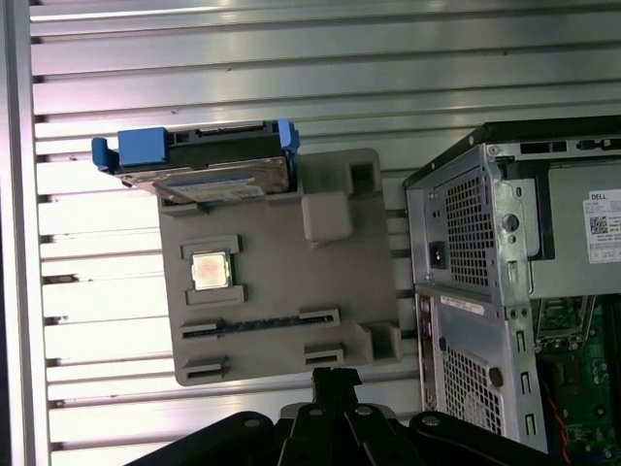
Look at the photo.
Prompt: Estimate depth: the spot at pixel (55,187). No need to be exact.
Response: 15 in

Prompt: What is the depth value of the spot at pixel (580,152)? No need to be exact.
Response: 8 in

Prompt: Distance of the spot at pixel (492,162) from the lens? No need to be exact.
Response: 8 in

